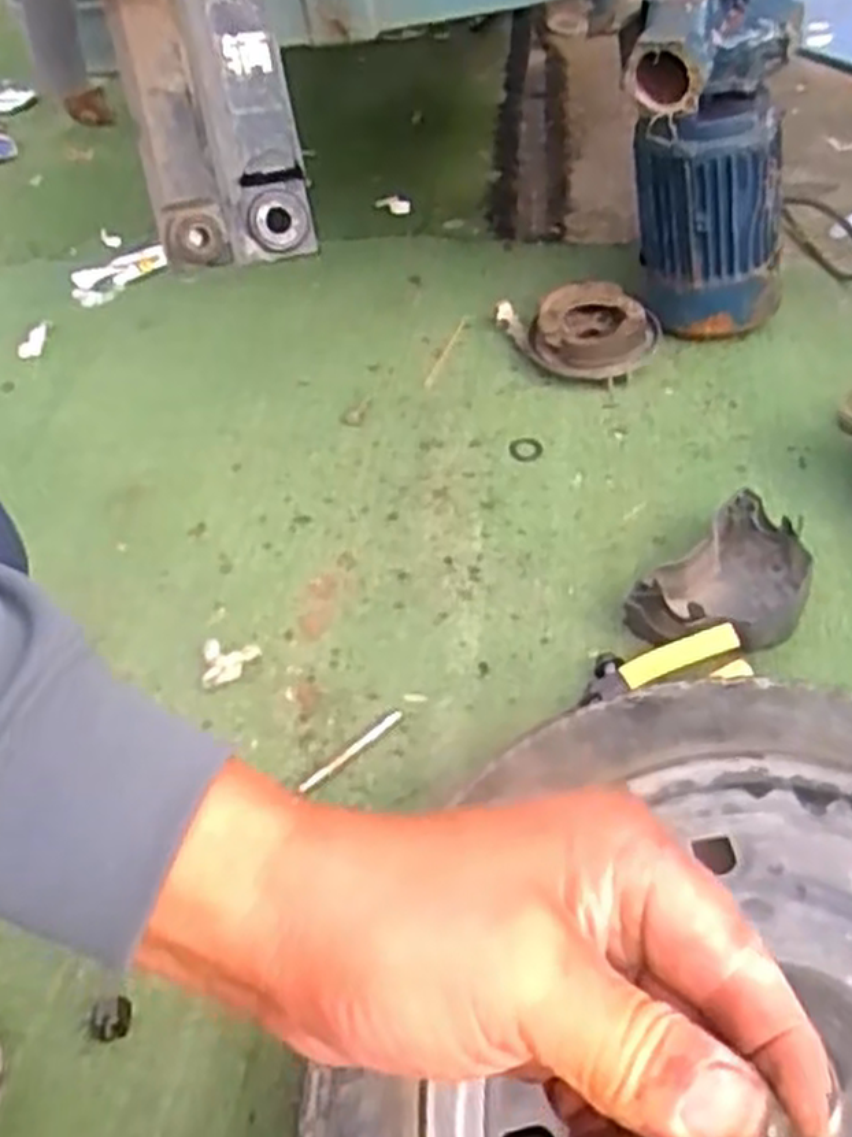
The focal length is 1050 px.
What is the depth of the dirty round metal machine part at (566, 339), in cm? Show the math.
Opposite edges: (496, 325), (659, 325)
True span ≈ 15.7 cm
Span in the image = 659 - 496 = 163 px
Distance = focal length * true span / span in the image = 1050 * 15.7 / 163 = 101.1 cm
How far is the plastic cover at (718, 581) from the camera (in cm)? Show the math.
Opposite edges: (648, 643), (787, 517)
True span ≈ 13.6 cm
Span in the image = sqrt((787 - 648)^2 + (643 - 517)^2) = 188 px
Distance = focal length * true span / span in the image = 1050 * 13.6 / 188 = 76.0 cm
